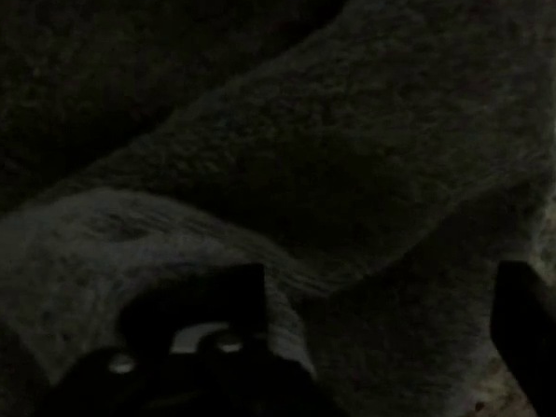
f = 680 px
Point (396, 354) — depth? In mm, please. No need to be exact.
189

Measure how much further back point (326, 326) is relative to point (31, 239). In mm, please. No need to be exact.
31

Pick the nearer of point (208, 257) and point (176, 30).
point (208, 257)

